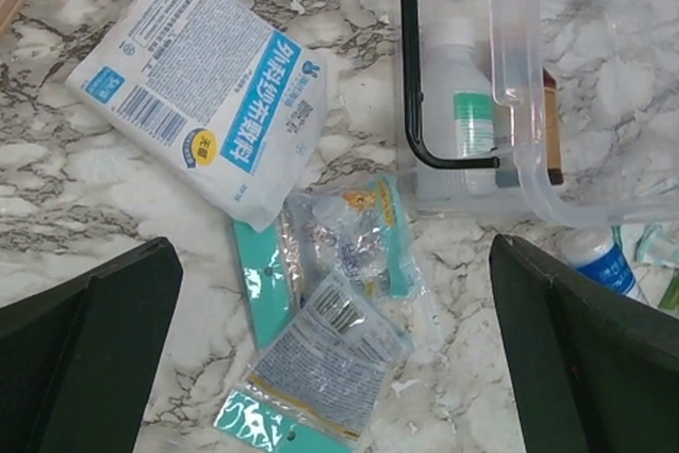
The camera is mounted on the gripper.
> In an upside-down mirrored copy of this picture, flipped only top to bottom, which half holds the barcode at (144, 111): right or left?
left
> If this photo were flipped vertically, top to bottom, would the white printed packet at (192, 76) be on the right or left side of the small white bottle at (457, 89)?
left
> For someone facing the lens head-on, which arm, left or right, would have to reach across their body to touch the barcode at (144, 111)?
left
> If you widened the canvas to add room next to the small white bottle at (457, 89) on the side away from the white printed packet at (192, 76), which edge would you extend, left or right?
right
